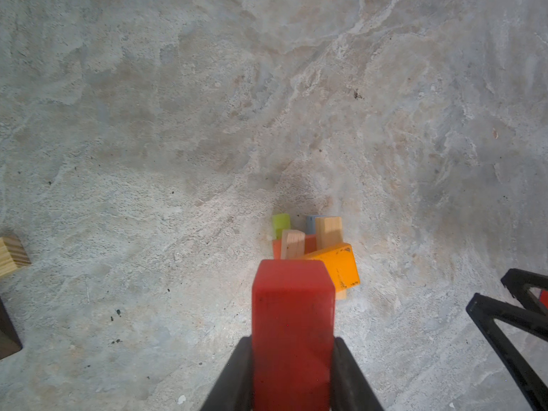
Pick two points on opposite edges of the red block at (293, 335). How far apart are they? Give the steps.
Physical size ≈ 2.9 cm
Edges: (252, 335), (333, 335)
Size in the image = 333 - 252 = 81 px
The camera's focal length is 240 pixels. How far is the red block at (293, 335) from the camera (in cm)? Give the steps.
Depth = focal length * physical size / size in the image = 240 * 2.9 / 81 = 8.6 cm
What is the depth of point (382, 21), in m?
0.27
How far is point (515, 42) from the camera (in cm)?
28.8
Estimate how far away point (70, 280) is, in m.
0.23
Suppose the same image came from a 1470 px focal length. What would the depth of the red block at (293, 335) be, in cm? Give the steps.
Depth = focal length * physical size / size in the image = 1470 * 2.9 / 81 = 52.6 cm
